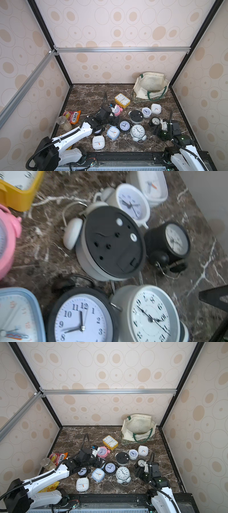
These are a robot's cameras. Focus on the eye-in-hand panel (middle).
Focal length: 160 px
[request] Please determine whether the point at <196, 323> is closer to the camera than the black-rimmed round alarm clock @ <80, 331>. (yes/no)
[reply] No.
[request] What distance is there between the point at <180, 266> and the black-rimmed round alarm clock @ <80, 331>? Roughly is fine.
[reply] 26 cm.
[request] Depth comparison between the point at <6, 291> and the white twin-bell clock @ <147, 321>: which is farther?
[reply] The white twin-bell clock @ <147, 321>.
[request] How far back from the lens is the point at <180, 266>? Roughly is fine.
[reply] 38 cm.
